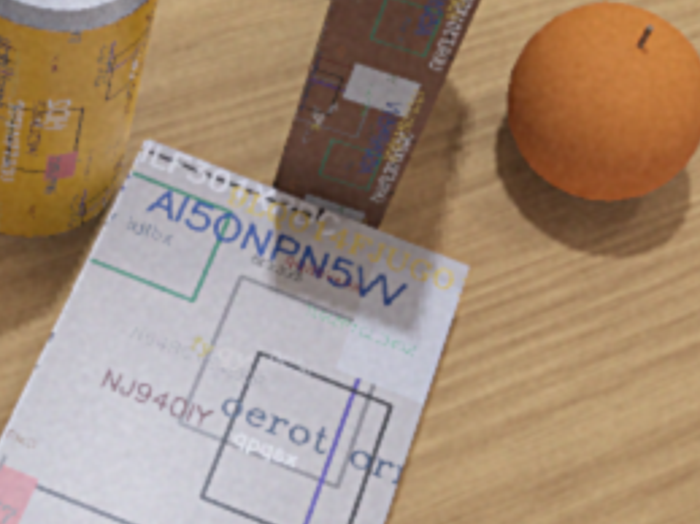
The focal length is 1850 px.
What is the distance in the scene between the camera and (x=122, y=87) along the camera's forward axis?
56.3 centimetres

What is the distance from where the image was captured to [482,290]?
64.9 centimetres

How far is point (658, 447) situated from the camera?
632mm

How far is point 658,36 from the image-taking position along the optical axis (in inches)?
25.25

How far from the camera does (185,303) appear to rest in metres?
0.594

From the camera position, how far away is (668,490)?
0.624 m

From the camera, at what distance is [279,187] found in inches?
25.11
